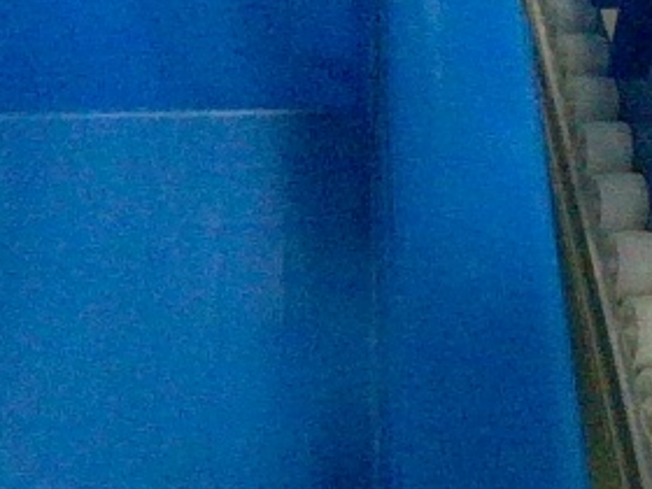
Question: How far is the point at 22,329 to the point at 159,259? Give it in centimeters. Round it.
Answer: about 4cm

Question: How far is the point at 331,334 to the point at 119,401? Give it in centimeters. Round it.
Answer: about 6cm

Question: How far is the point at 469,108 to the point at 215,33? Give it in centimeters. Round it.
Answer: about 20cm

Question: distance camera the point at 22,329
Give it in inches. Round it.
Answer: about 11in

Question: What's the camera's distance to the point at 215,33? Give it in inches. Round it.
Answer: about 12in

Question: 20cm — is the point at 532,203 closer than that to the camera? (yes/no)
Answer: yes

